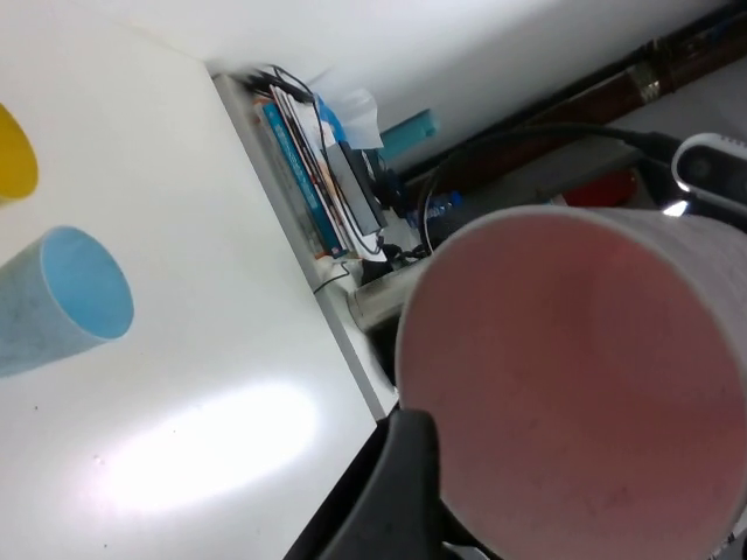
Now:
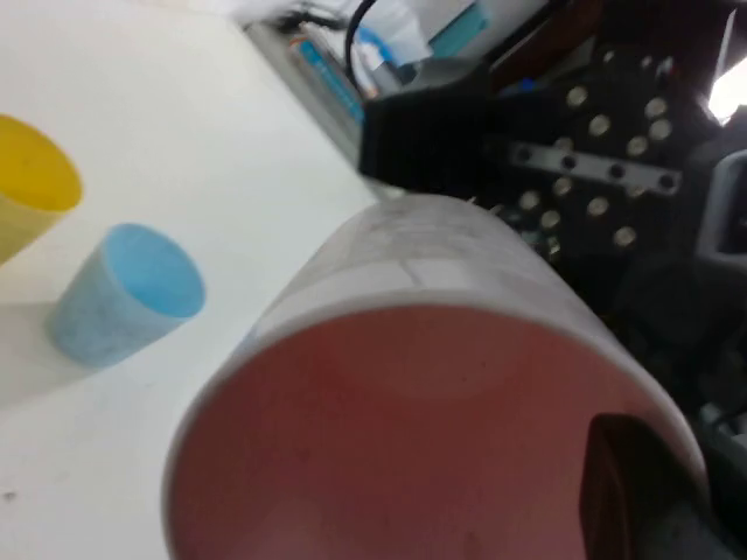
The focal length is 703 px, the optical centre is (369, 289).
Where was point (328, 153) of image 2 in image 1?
[272, 212]
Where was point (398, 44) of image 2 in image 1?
[354, 130]
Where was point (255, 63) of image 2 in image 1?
[217, 111]
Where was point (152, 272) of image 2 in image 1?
[84, 284]
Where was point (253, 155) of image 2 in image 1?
[200, 196]
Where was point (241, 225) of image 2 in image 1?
[175, 261]
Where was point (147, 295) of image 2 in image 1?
[73, 307]
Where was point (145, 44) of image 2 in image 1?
[115, 64]
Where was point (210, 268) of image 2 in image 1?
[136, 297]
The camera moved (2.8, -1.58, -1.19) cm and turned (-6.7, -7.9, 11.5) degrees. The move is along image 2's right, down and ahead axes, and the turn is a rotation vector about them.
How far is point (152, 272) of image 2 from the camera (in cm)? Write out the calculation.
Match in image 1: (84, 284)
Lens distortion: small
Corrected for the turn = (84, 284) rotated by (6.7, 7.9, -11.5) degrees = (187, 249)
Parallax in x = 187 - 152 = 35 px
Pixels from centre = 187 - 369 = -182 px
Depth = (focal length × move right - pixels from centre × move ahead) / parallax = (703 × 2.8 - (-182) × (-1.19)) / 35 = (1968.4 - 216.58) / 35 = 1751.82 / 35 = 50.1 cm
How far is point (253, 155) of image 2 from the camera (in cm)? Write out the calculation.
Match in image 1: (200, 196)
Lens distortion: small
Corrected for the turn = (200, 196) rotated by (6.7, 7.9, -11.5) degrees = (274, 141)
Parallax in x = 274 - 253 = 21 px
Pixels from centre = 274 - 369 = -95 px
Depth = (focal length × move right - pixels from centre × move ahead) / parallax = (703 × 2.8 - (-95) × (-1.19)) / 21 = (1968.4 - 113.05) / 21 = 1855.35 / 21 = 88.3 cm
